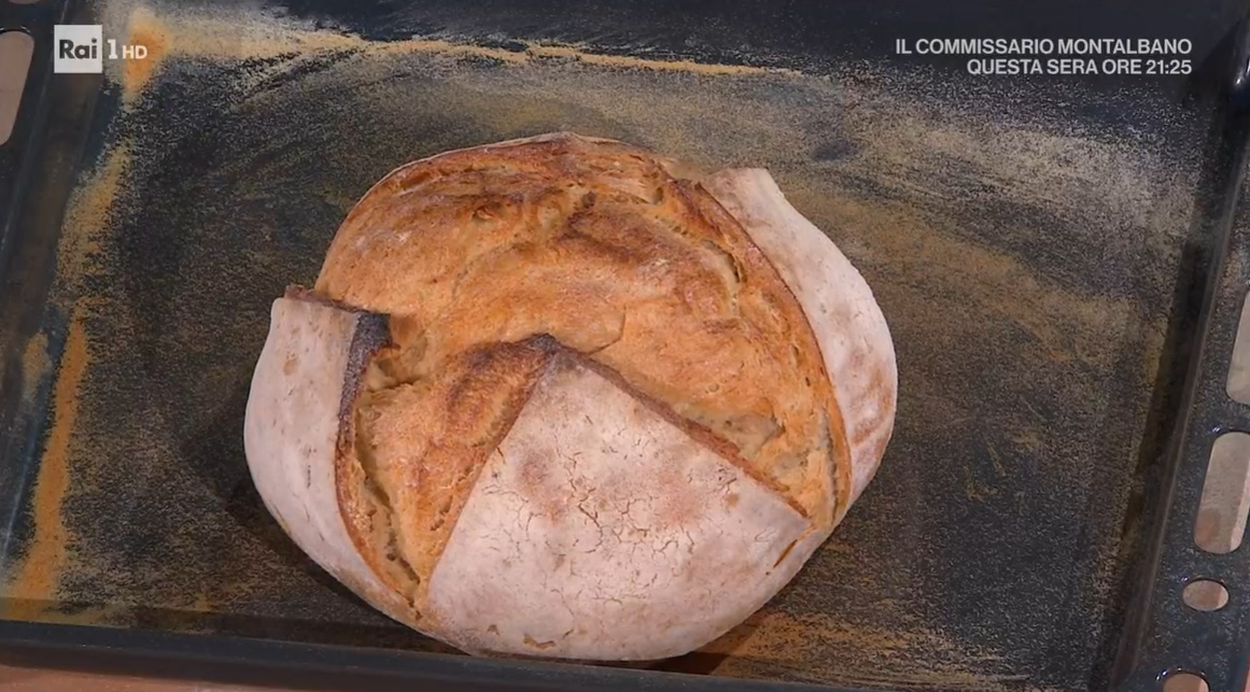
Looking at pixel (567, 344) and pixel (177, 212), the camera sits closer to pixel (567, 344).
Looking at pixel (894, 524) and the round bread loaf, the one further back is pixel (894, 524).
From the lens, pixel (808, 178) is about 84.9 cm away.
